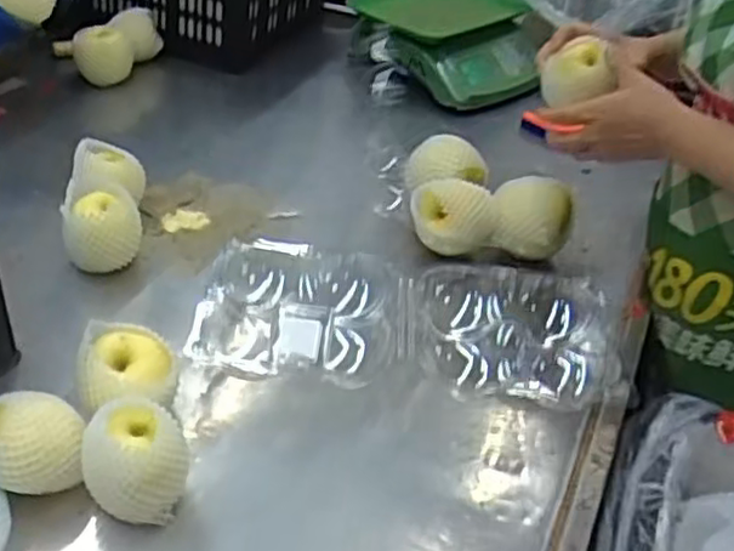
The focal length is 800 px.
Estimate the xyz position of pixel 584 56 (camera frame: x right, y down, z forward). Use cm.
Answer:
(25.0, -25.3, 95.7)

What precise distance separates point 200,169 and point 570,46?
574 millimetres

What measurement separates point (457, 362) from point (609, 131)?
0.281 meters

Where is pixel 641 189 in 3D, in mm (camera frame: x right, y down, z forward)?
(401, -126, 1222)

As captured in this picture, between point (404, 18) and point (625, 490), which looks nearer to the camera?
point (625, 490)

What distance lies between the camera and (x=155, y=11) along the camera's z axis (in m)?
1.400

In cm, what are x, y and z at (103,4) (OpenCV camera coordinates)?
(-48.5, -50.1, 144.6)

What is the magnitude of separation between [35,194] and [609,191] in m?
0.833

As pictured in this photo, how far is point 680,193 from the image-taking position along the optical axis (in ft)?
2.955

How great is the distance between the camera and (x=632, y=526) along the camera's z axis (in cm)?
67.3

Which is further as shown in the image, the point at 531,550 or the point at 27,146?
the point at 27,146

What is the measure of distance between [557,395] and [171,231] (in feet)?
1.688

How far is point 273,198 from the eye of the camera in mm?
1118

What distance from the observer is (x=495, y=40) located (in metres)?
1.428

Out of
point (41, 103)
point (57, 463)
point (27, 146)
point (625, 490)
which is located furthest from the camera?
point (41, 103)

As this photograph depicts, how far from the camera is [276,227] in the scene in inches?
41.99

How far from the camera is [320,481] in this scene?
732mm

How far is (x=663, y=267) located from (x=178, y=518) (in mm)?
571

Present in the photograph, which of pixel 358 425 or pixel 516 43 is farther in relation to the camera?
pixel 516 43

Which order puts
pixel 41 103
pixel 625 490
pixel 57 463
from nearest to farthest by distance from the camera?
pixel 57 463 < pixel 625 490 < pixel 41 103

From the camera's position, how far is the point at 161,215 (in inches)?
41.16

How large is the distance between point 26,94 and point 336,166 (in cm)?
53.5

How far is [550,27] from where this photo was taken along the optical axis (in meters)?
1.472
